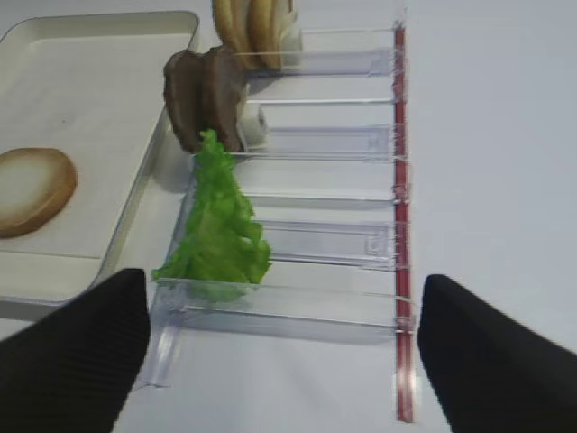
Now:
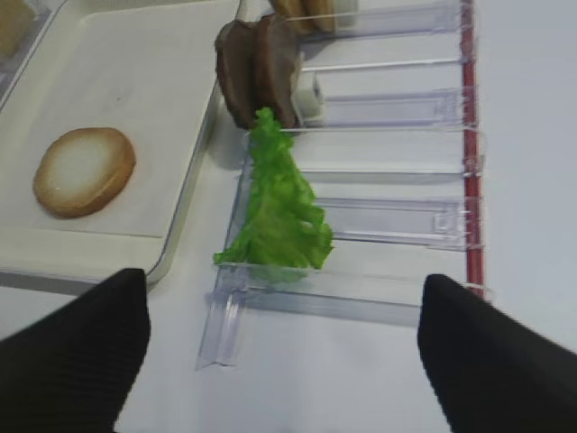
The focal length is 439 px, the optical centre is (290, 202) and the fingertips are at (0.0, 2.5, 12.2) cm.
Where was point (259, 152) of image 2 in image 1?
[202, 171]
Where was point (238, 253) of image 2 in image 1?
[178, 270]
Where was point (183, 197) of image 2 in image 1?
[124, 218]
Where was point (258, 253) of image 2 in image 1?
[198, 271]
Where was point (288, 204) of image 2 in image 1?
[229, 221]
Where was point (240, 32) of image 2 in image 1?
[189, 61]
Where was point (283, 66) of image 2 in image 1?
[230, 95]
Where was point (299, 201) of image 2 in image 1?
[239, 217]
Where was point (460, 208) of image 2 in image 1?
[390, 232]
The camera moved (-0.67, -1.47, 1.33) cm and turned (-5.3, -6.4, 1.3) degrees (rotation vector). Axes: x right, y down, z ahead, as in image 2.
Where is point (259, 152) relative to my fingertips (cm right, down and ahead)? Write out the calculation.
Match in image 1: (202, 171)
Lens distortion: small
Corrected for the turn = (202, 171) rotated by (5.3, 6.4, -1.3) degrees = (250, 132)
Parallax in y = 132 - 152 = -20 px
Pixels from centre = 132 - 202 = -70 px
Depth = (focal length × move down - pixels from centre × move ahead) / parallax = (439 × (-1.47) - (-70) × 1.33) / (-20) = (-645.33 - (-93.1)) / (-20) = -552.23 / (-20) = 27.6 cm
Right of the camera = (x - centre x) × depth / focal length = (259 - 290) × 27.6 / 439 = -1.9 cm
Down from the camera = (y - centre y) × depth / focal length = (152 - 202) × 27.6 / 439 = -3.1 cm
Offset = (right, down, depth) - fingertips = (-1.9, -3.1, 27.6) - (0.0, 2.5, 12.2) = (-1.9, -5.6, 15.4) cm
Would closing now pinch that exact spot? no
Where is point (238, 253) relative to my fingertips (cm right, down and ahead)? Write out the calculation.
Match in image 1: (178, 270)
Lens distortion: small
Corrected for the turn = (178, 270) rotated by (5.3, 6.4, -1.3) degrees = (231, 230)
Parallax in y = 230 - 253 = -23 px
Pixels from centre = 230 - 202 = 28 px
Depth = (focal length × move down - pixels from centre × move ahead) / parallax = (439 × (-1.47) - 28 × 1.33) / (-23) = (-645.33 - 37.24) / (-23) = -682.57 / (-23) = 29.7 cm
Right of the camera = (x - centre x) × depth / focal length = (238 - 290) × 29.7 / 439 = -3.5 cm
Down from the camera = (y - centre y) × depth / focal length = (253 - 202) × 29.7 / 439 = 3.5 cm
Offset = (right, down, depth) - fingertips = (-3.5, 3.5, 29.7) - (0.0, 2.5, 12.2) = (-3.5, 1.0, 17.5) cm
Would closing now pinch that exact spot? no
